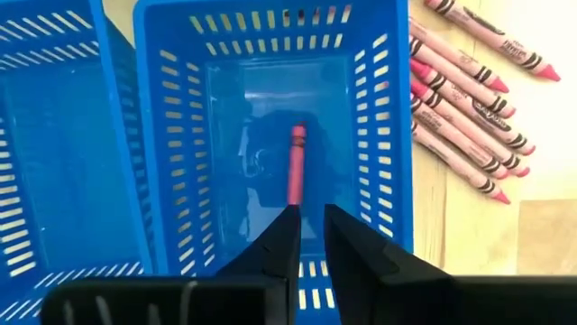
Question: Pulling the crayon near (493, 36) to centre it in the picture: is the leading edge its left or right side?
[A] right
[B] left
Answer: B

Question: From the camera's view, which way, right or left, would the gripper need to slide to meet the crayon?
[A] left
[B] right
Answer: B

